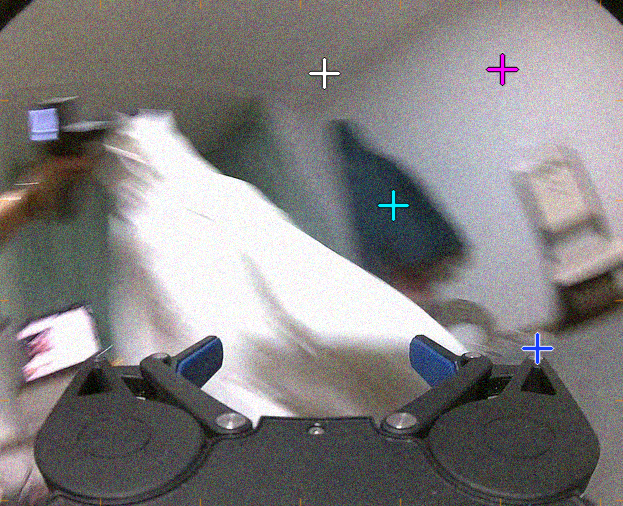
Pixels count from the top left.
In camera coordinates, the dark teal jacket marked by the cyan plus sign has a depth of 1.4 m.
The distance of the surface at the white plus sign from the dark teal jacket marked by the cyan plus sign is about 1.0 m.
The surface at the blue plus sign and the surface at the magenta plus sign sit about 1.6 m from each other.
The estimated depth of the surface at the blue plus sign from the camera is 0.4 m.
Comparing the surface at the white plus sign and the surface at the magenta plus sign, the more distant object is the surface at the white plus sign.
